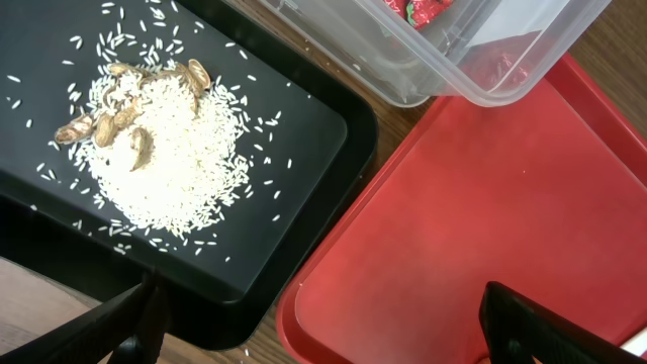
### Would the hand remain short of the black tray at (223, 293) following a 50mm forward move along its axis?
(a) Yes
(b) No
(a)

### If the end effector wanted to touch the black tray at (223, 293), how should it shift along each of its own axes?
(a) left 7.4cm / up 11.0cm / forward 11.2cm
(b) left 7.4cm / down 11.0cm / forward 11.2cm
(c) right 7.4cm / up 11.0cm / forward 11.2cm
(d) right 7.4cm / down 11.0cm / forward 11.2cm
(b)

